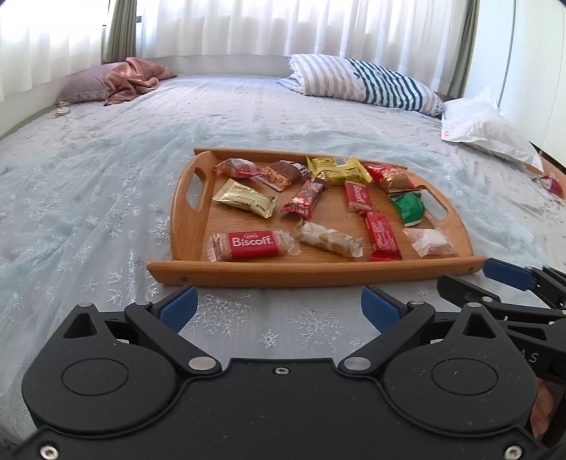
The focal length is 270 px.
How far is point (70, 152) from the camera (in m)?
0.40
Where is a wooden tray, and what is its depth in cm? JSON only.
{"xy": [191, 230], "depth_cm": 24.7}
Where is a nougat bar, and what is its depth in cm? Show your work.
Pixel: (329, 239)
Endpoints: (297, 229), (362, 250)
Size in the image = √((362 - 297)² + (250 - 229)²) = 68 px
True size ≈ 7.0 cm
Distance from the camera = focal length · true size / size in the image = 270 · 7.0 / 68 = 27.8 cm
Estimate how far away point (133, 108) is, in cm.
68.8
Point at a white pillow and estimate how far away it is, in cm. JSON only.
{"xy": [488, 127], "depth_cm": 76.8}
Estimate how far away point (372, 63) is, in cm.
131.8
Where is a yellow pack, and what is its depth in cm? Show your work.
Pixel: (338, 170)
Endpoints: (310, 171), (366, 171)
Size in the image = 366 - 310 = 56 px
True size ≈ 8.7 cm
Distance from the camera = focal length · true size / size in the image = 270 · 8.7 / 56 = 41.9 cm
